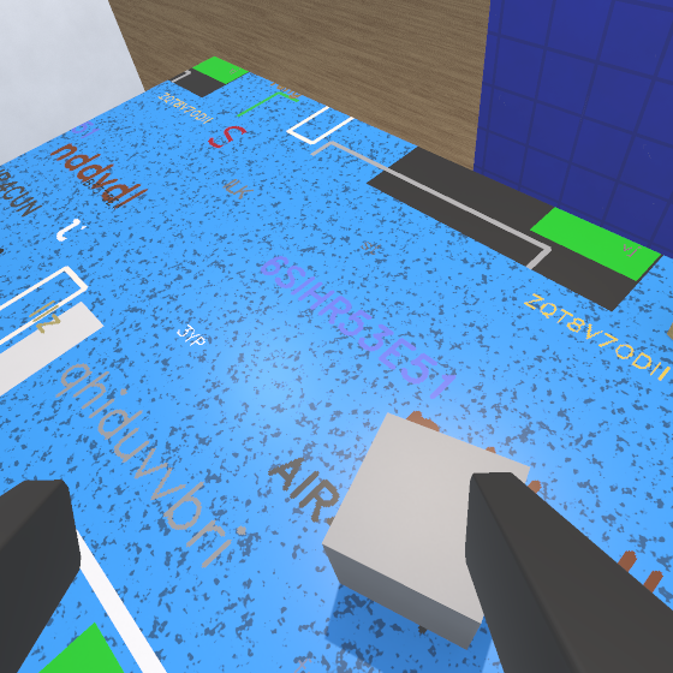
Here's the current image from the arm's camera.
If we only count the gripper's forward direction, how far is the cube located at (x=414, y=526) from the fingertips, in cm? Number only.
3.0
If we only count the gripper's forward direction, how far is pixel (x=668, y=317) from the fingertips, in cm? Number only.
11.4
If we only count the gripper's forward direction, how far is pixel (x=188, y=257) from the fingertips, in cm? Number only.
17.4
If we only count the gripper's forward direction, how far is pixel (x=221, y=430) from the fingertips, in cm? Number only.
9.7
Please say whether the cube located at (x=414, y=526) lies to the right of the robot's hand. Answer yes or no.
Yes.
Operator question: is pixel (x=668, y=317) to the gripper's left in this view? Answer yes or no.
No.
